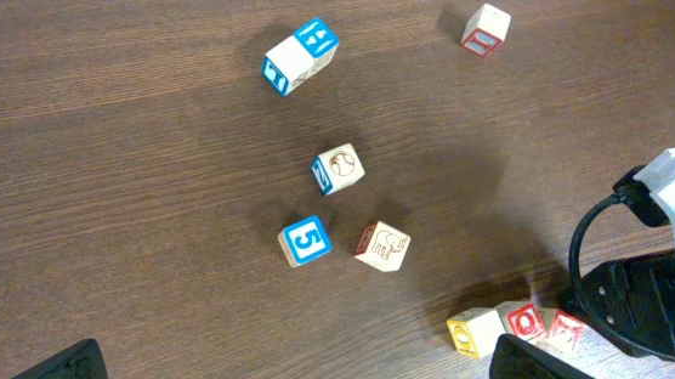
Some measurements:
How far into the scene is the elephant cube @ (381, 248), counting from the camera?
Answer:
It's about 31.4 centimeters away.
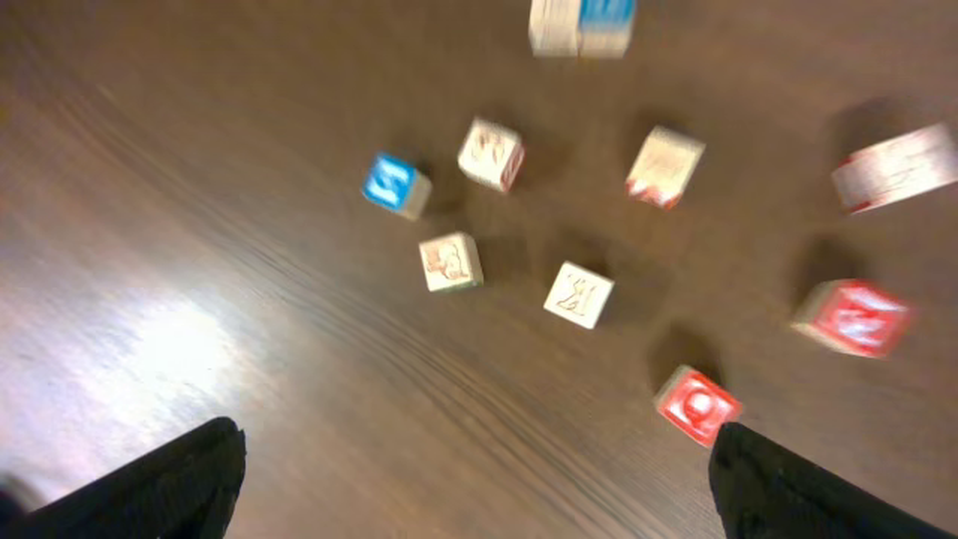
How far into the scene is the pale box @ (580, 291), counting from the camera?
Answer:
It's about 29.4 centimeters away.
